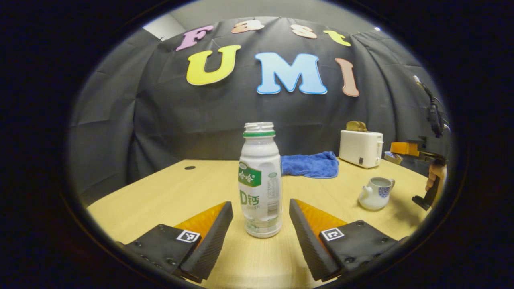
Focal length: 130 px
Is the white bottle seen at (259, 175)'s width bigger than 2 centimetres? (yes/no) Yes.
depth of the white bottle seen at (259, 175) I'd estimate 0.144 metres.
